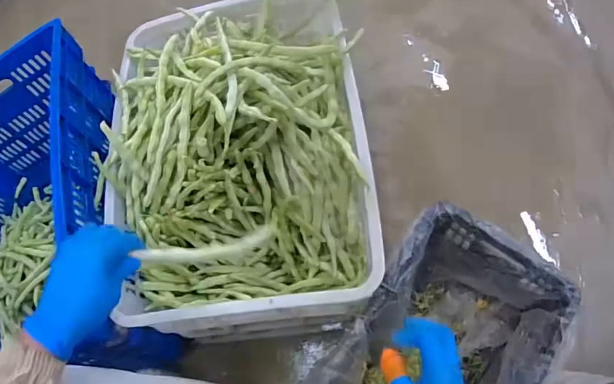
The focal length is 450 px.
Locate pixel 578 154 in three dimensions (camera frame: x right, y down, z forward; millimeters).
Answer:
(568, -115, 824)

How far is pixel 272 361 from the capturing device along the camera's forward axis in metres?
0.76

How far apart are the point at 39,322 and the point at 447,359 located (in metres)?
0.37

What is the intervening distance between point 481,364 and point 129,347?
601 mm

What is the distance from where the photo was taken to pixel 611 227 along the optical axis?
747 millimetres

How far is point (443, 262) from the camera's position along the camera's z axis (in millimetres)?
739

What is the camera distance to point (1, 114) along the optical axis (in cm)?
81.3

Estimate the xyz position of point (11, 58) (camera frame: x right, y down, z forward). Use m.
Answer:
(-0.568, -0.308, 0.718)

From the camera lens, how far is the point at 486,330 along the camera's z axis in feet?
2.36

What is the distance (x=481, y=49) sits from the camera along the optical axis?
0.98 metres

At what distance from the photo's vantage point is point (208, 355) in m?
0.77

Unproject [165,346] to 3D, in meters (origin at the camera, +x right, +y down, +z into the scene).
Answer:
(-0.245, 0.255, 0.701)

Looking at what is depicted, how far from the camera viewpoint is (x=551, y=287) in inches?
22.45

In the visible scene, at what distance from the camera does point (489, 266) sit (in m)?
0.67
